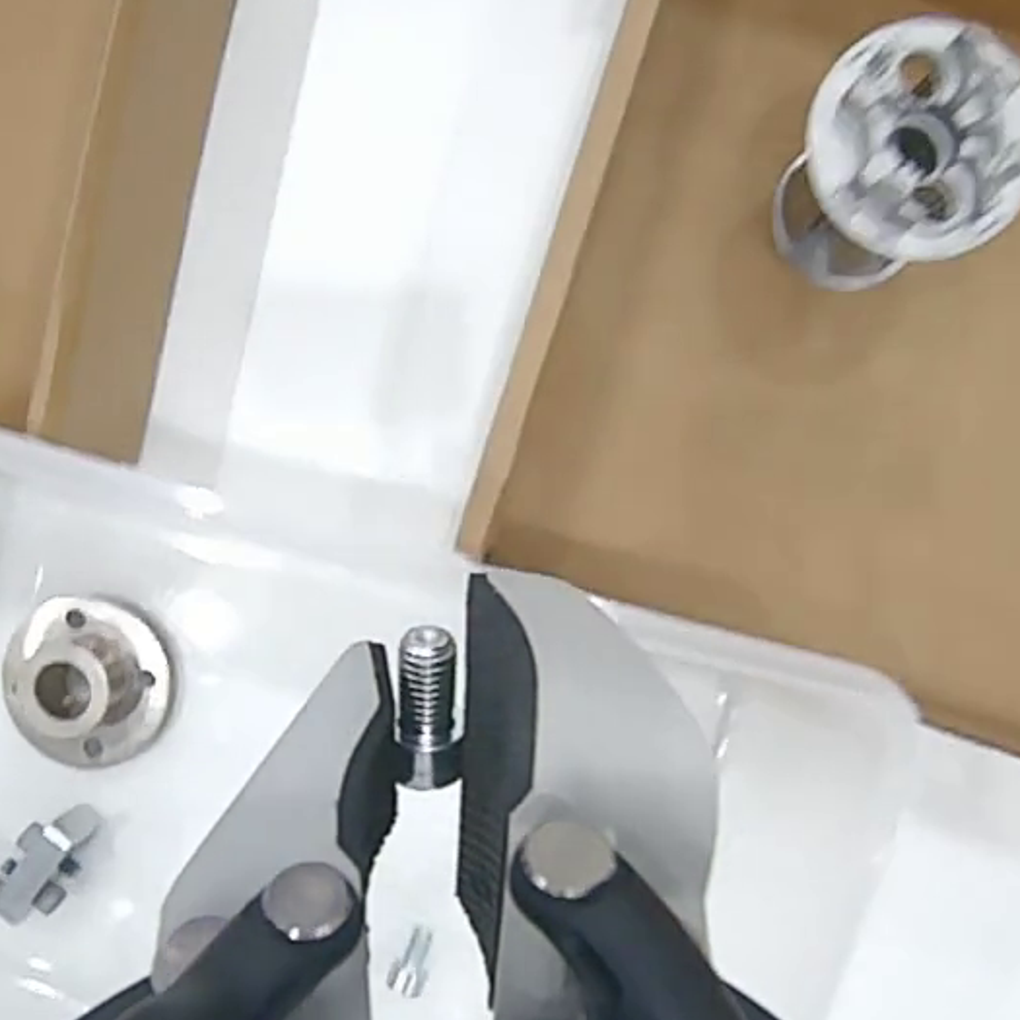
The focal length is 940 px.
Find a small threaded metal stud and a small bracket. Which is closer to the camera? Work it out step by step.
Small threaded metal stud: pixel (426, 708), depth ≈ 11.9 cm
Small bracket: pixel (28, 865), depth ≈ 29.2 cm
Comparison: 11.9 < 29.2
Answer: small threaded metal stud
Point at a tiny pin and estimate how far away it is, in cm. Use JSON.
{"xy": [410, 949], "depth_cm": 31.7}
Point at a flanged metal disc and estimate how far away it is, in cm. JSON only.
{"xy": [86, 682], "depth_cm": 29.9}
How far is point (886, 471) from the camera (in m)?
0.288
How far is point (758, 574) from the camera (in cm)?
29.1
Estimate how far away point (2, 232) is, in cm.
30.1
